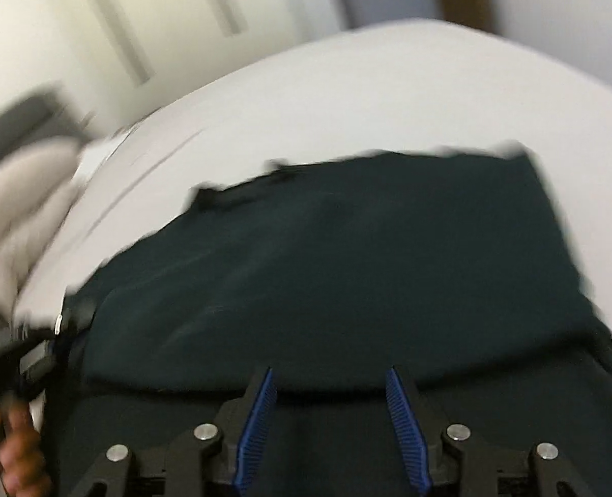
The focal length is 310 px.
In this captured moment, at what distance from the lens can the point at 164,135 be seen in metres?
0.857

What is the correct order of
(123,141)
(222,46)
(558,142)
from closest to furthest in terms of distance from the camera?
1. (558,142)
2. (123,141)
3. (222,46)

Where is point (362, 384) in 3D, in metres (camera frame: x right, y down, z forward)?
(0.029, 0.070, 0.149)

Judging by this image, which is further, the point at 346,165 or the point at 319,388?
the point at 346,165

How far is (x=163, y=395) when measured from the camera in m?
0.187

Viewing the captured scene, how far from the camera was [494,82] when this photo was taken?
1.309ft

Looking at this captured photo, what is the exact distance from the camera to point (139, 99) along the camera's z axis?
2.229m

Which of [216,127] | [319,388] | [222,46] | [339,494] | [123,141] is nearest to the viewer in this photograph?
[339,494]

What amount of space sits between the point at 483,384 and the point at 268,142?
1.403 ft

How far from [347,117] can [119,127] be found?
9.125 ft

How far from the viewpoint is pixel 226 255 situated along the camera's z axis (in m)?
0.264

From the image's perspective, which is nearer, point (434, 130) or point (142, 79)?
point (434, 130)

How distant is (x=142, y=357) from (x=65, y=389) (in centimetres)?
13.8

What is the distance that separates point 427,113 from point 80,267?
1.931 feet

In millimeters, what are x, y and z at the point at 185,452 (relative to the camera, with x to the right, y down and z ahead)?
(-31, 48, 61)

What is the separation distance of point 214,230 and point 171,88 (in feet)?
8.316

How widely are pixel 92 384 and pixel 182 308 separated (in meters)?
0.123

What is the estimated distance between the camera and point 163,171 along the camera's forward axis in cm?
57.9

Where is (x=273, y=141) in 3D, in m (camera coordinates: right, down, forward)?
(-0.050, -0.163, 0.455)

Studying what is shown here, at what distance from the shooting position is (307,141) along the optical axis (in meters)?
0.411

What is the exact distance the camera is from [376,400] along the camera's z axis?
0.145 meters

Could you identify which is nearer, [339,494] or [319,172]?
[339,494]

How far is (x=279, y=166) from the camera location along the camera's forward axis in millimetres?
362
